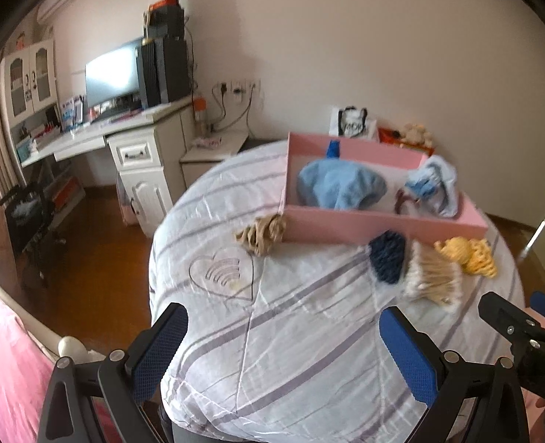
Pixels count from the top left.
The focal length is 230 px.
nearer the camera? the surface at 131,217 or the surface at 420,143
the surface at 420,143

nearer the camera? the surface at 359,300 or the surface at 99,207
the surface at 359,300

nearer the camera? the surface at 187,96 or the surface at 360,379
the surface at 360,379

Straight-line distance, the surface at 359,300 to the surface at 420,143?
6 ft

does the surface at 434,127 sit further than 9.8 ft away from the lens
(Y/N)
N

